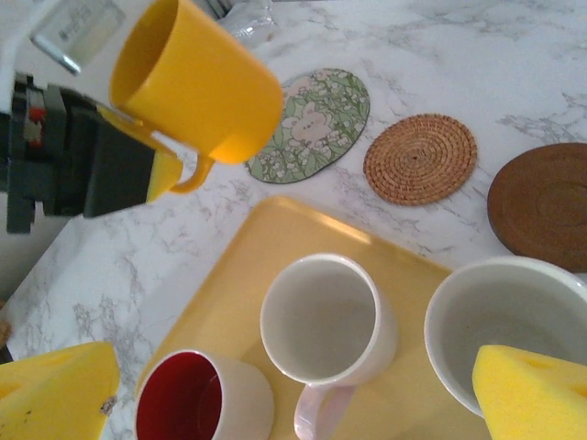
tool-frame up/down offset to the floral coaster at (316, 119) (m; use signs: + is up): +0.002
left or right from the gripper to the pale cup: right
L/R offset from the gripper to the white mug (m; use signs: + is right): +0.025
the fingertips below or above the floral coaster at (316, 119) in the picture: below
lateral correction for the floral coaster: right
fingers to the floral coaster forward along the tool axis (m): 0.392
